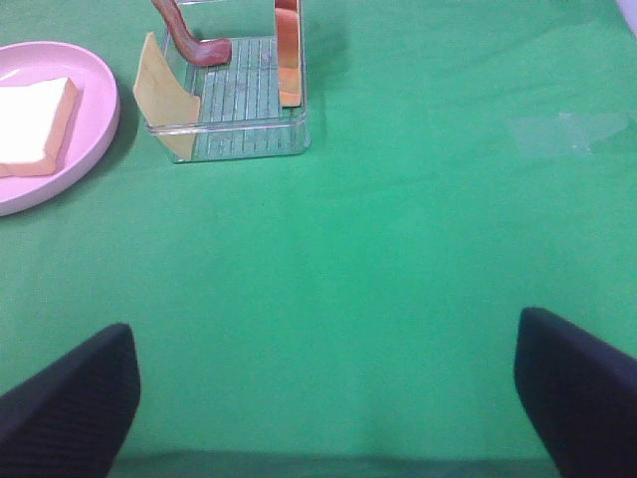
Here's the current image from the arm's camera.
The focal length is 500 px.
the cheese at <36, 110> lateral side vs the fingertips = left
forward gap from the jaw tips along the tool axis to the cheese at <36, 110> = 35.9cm
